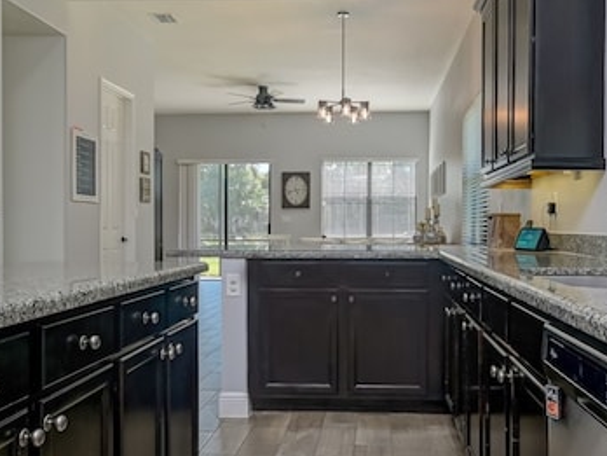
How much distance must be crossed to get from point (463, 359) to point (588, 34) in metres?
1.51

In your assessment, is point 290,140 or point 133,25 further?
point 290,140

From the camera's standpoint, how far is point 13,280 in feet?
5.60

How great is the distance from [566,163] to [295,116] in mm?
8568

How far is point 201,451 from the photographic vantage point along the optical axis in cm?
321

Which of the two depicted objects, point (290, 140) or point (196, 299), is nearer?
point (196, 299)

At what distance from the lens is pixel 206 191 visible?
36.9 ft

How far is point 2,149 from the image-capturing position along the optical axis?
4.78 meters

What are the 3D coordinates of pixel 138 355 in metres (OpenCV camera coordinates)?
(-0.48, 0.37, 1.91)

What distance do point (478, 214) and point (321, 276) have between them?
282 cm

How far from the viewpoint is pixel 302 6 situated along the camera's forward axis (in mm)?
5767

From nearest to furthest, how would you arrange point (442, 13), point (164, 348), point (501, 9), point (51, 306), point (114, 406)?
1. point (51, 306)
2. point (114, 406)
3. point (164, 348)
4. point (501, 9)
5. point (442, 13)

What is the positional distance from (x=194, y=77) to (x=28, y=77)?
3.68m

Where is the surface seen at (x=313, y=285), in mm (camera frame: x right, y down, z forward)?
(59, 331, 3696)

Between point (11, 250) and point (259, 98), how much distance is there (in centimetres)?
429

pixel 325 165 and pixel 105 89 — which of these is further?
pixel 325 165

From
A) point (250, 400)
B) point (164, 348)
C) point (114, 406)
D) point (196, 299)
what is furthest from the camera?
point (250, 400)

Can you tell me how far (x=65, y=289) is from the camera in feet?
4.95

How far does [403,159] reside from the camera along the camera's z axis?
1084 cm

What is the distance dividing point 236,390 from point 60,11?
3.24 metres

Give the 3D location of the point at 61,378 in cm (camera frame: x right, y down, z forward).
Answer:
(-53, 33, 146)

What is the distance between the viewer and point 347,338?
368 cm

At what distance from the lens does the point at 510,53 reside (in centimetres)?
304
